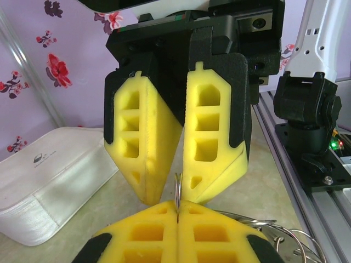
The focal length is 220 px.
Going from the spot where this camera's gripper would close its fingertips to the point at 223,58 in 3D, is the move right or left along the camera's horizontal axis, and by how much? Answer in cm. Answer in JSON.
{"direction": "right", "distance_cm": 2.0}

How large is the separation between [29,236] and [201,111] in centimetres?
42.2

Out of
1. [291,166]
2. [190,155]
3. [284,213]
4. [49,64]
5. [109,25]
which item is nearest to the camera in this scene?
[190,155]

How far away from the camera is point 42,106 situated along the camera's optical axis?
0.78 m

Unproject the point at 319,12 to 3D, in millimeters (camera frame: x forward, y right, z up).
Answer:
(307, 207, 171)

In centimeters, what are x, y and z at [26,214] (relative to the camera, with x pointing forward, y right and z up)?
(34.9, -24.4, -13.6)

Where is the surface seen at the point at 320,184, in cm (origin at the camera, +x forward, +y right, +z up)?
(32.8, 22.3, -8.2)

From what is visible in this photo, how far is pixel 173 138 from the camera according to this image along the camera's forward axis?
0.445ft

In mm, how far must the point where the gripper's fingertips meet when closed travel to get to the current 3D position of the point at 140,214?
23

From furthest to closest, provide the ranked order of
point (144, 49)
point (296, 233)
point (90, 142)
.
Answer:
point (90, 142), point (296, 233), point (144, 49)

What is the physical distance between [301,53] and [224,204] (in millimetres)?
266

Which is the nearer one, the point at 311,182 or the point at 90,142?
the point at 311,182

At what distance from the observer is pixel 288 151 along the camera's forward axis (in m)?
0.40

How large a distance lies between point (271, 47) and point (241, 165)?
6.8 cm

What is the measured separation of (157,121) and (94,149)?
37.7 cm

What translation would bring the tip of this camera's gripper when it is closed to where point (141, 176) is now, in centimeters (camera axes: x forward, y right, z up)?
(0.8, -1.7, 0.8)

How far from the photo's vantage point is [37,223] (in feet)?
1.19

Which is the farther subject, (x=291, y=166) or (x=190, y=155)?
(x=291, y=166)

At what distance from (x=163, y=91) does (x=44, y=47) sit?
0.76m

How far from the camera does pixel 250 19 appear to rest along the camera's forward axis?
10.4 centimetres

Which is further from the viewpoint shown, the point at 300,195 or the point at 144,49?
the point at 300,195

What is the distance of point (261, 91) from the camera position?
68.6 centimetres

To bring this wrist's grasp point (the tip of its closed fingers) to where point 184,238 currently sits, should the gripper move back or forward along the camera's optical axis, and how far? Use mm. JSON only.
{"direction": "back", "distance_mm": 33}

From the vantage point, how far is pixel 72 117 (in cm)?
83.3

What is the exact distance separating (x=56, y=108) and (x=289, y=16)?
82.8 cm

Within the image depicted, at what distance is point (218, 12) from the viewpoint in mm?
111

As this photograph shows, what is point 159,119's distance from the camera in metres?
0.12
